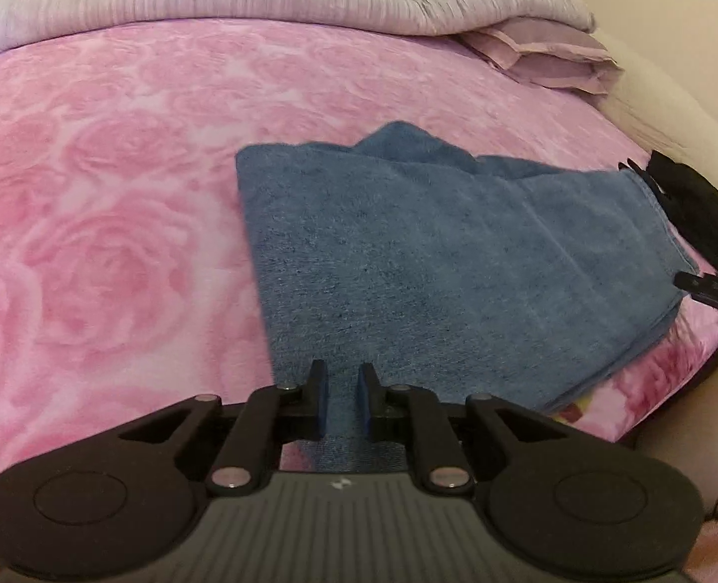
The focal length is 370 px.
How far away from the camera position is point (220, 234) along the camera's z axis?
218 millimetres

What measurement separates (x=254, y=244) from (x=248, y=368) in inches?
2.68

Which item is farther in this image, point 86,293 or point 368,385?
point 86,293

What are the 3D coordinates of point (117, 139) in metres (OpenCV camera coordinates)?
(-0.215, -0.135, 0.257)

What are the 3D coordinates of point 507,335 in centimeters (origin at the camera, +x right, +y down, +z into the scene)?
(8.5, 2.5, 19.8)

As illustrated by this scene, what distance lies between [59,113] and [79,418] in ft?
1.134

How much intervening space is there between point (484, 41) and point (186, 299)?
0.993 metres

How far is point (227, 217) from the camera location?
0.230 meters

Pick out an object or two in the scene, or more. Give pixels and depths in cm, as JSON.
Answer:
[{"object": "pink blanket", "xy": [99, 212], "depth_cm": 20.2}]

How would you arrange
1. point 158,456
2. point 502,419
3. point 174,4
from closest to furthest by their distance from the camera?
1. point 158,456
2. point 502,419
3. point 174,4

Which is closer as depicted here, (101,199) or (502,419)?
(502,419)

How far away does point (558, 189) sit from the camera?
317 mm

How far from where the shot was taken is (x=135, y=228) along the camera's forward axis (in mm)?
203

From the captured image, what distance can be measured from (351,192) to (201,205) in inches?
4.04

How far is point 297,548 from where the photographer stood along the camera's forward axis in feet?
0.145

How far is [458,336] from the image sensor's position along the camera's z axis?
189mm

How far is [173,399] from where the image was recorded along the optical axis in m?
0.150

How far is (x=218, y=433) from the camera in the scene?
85mm
